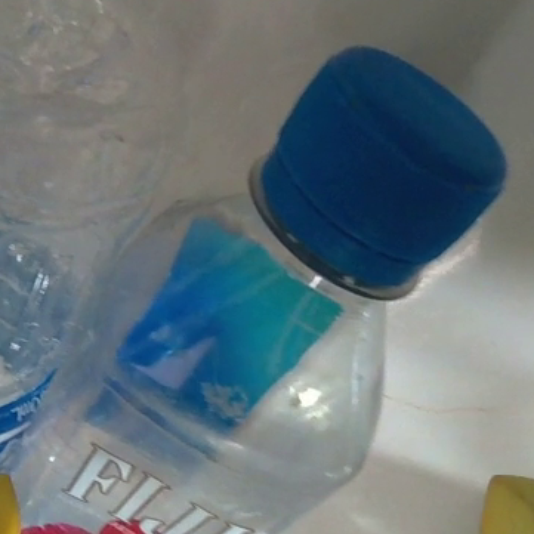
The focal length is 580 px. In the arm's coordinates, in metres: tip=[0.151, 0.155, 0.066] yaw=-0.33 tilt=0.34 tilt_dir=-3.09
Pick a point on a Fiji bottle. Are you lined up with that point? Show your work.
Fiji bottle: pixel (231, 372)
Spot straight below the gripper: (252, 501)
Error right in the image ≈ -0.005 m
Error up in the image ≈ 0.024 m
Image right, in the arm's axes = (cos(yaw), sin(yaw)) = (cos(-0.33), sin(-0.33)) = (0.946, -0.324)
Image up, in the arm's axes = (-sin(yaw), cos(yaw)) = (0.324, 0.946)
Move = error right × image right + error up × image up = -0.005 × (0.946, -0.324) + 0.024 × (0.324, 0.946) = (0.003, 0.024) m
Target = tip + move = (0.151, 0.155) + (0.003, 0.024) = (0.154, 0.179) m
Distance to move = √(0.003² + 0.024²) = 0.024 m
Lined up (within 0.02 m)? 0.024 ≥ 0.02, so no
